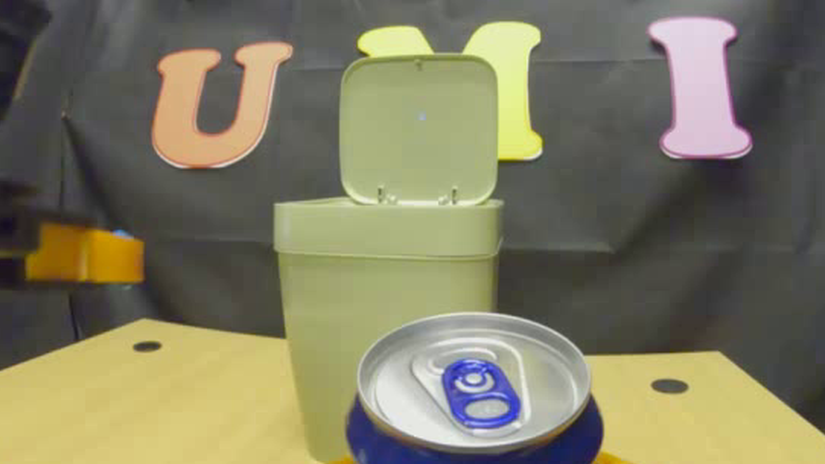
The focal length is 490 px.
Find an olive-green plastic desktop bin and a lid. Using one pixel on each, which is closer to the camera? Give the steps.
Olive-green plastic desktop bin: at (390, 247), depth: about 38.6 cm
Lid: at (417, 98), depth: about 54.9 cm
Depths: 38.6 < 54.9
Closer to the camera: olive-green plastic desktop bin
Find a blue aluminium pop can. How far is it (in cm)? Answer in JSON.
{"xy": [471, 422], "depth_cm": 9.7}
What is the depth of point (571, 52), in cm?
81.1
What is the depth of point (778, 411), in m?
0.513
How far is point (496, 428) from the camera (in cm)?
9.6
